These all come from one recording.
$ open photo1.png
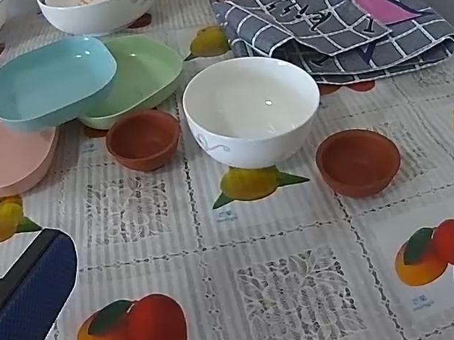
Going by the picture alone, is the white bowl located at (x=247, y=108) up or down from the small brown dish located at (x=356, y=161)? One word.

up

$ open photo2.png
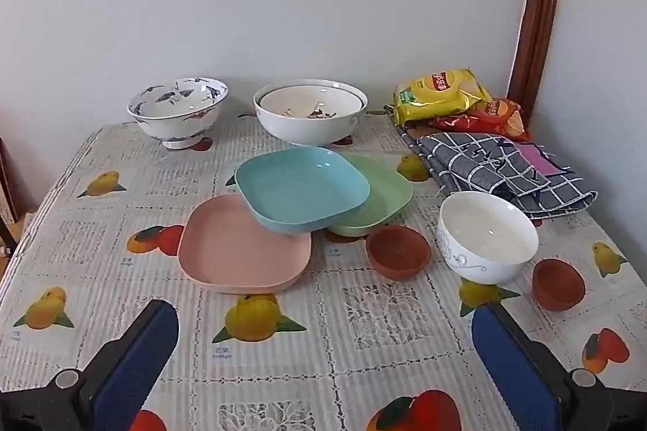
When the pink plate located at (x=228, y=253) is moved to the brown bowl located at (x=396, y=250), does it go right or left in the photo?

right

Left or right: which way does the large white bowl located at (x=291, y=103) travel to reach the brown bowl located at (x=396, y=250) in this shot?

right

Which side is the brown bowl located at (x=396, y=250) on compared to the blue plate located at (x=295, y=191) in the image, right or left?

right

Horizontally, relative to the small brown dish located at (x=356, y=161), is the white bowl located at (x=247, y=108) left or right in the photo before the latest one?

left

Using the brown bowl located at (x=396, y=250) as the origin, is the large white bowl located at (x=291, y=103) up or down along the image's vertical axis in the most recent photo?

up

